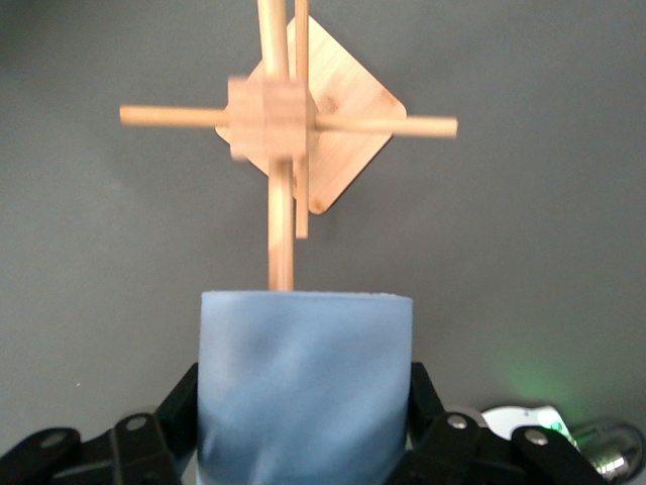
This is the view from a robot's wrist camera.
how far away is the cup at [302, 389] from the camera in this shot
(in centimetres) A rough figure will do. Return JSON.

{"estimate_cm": 11}

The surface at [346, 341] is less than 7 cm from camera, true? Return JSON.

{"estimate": false}

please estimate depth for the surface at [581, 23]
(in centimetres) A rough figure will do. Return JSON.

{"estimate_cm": 43}

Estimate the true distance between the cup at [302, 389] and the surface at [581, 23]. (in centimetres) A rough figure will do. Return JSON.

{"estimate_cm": 51}

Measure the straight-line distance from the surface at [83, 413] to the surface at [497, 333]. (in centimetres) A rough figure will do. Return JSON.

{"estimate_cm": 60}

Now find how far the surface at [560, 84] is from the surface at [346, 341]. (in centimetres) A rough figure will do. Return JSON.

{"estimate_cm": 47}

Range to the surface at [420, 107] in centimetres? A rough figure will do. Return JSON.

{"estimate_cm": 45}

